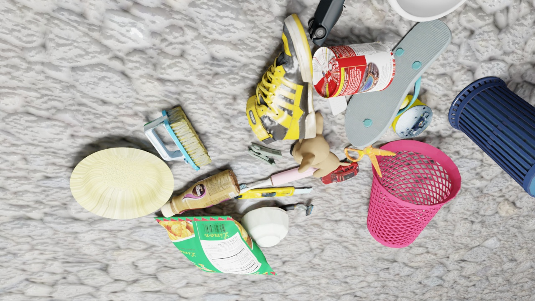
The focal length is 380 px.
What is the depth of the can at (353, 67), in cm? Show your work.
Edge pixels: (313, 73), (395, 66)
Physical size parallel to the image plane: about 14.3 cm
Size in the image = sqrt((395 - 313)^2 + (73 - 66)^2) = 82 px
Depth = focal length * physical size / size in the image = 380 * 14.3 / 82 = 66.3 cm
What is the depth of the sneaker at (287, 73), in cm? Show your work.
Edge pixels: (292, 13), (300, 139)
Physical size parallel to the image plane: about 21.8 cm
Size in the image = sqrt((300 - 292)^2 + (139 - 13)^2) = 126 px
Depth = focal length * physical size / size in the image = 380 * 21.8 / 126 = 65.7 cm
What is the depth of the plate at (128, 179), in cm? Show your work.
Edge pixels: (69, 183), (174, 183)
Physical size parallel to the image plane: about 20.3 cm
Size in the image = 174 - 69 = 105 px
Depth = focal length * physical size / size in the image = 380 * 20.3 / 105 = 73.5 cm
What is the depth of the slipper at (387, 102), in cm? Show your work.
Edge pixels: (440, 20), (349, 141)
Physical size parallel to the image plane: about 29.0 cm
Size in the image = sqrt((440 - 349)^2 + (141 - 20)^2) = 151 px
Depth = focal length * physical size / size in the image = 380 * 29.0 / 151 = 73.0 cm
